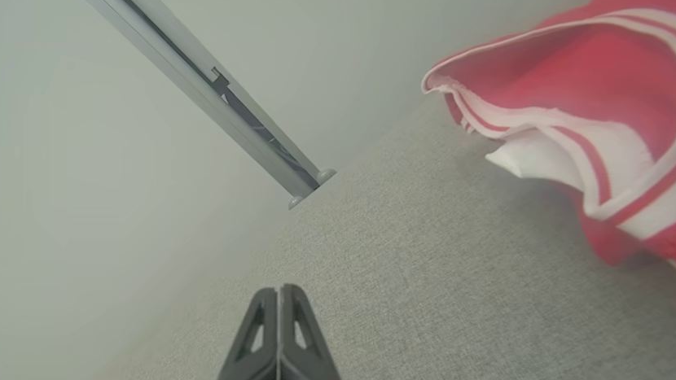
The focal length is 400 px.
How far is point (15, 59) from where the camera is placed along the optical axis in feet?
1.988

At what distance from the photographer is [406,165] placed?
34.3cm

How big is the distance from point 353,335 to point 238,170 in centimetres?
55.8

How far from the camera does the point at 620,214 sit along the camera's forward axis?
0.450 feet

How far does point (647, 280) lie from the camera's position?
167 millimetres

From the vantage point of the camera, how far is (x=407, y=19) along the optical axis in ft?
2.259

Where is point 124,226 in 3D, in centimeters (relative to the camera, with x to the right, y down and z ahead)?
(-42.8, 6.8, 75.0)

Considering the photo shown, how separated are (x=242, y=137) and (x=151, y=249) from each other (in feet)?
1.001

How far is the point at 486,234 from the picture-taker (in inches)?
9.22

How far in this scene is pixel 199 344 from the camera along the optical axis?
0.351 m

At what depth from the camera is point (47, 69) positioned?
2.036 ft

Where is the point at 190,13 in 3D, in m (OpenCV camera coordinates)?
(-0.229, -0.270, 0.639)

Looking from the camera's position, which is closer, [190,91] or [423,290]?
[423,290]

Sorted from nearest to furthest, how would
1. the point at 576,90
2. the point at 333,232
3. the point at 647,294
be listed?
the point at 647,294 → the point at 576,90 → the point at 333,232

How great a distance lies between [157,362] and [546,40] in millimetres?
421

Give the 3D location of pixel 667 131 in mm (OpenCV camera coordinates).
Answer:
(105, -18, 148)

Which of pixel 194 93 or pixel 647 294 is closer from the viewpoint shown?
pixel 647 294

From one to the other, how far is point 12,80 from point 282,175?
0.477 m

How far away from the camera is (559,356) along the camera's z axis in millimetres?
166

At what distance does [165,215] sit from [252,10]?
1.284ft

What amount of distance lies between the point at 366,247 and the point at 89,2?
59.1cm

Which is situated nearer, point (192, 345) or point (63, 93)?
point (192, 345)

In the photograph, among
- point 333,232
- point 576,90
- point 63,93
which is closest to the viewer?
point 576,90
